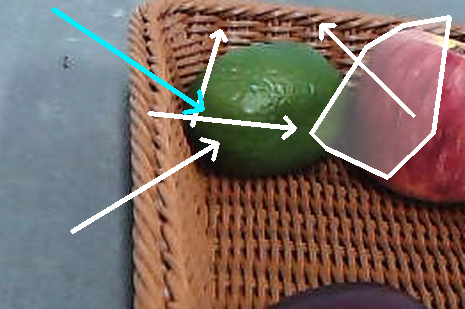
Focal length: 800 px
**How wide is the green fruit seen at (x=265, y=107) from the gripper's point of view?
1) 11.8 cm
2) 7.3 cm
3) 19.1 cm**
2

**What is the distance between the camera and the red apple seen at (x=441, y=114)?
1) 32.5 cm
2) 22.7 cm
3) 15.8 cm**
1

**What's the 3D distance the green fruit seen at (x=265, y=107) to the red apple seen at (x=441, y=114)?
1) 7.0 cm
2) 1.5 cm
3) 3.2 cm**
1

